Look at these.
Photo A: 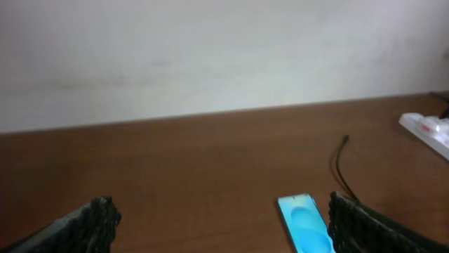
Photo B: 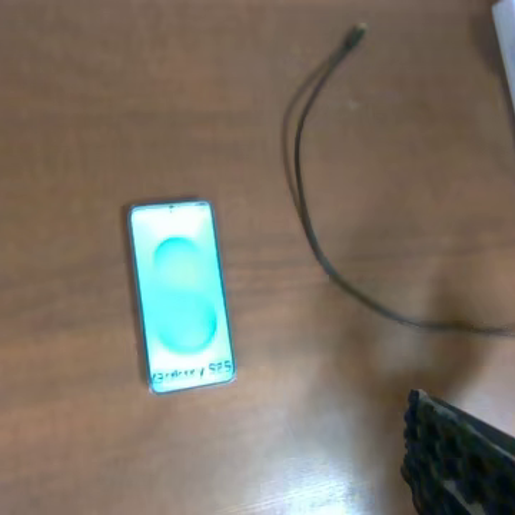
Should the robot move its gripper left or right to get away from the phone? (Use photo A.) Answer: Left
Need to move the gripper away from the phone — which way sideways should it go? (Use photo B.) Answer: Right
